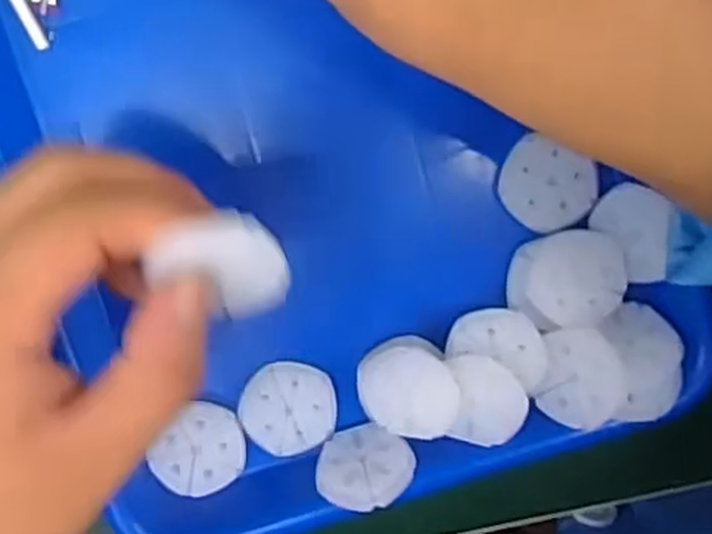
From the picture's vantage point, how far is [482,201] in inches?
13.20

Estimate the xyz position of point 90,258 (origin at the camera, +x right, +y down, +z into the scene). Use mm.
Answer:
(-70, -2, 219)

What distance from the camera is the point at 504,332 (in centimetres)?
32.7

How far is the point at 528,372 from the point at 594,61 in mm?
137

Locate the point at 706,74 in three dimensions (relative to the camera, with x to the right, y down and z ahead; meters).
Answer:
(0.094, -0.052, 0.228)

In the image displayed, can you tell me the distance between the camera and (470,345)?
1.075 feet

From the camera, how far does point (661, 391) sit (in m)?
0.330

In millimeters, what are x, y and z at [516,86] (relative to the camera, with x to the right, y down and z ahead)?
(46, -53, 243)

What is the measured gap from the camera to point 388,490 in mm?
320

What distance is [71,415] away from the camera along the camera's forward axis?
0.729 ft

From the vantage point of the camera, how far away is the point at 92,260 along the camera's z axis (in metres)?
0.219

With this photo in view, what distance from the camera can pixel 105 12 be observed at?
0.307m

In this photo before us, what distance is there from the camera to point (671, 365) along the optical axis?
331mm

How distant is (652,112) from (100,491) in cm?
18.6

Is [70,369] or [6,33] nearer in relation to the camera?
[70,369]

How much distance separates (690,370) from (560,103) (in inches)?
5.73

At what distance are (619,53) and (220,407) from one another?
201 mm

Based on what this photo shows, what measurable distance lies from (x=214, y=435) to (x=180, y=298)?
13.1 centimetres
